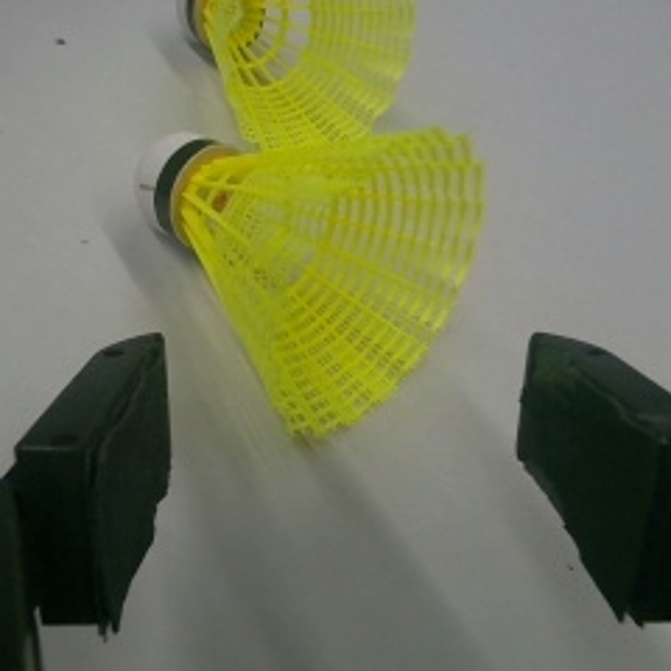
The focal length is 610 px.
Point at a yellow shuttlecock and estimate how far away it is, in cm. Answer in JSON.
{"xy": [353, 320], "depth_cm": 14.8}
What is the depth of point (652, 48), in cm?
27.2
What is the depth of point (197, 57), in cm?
21.3
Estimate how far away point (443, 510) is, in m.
0.130
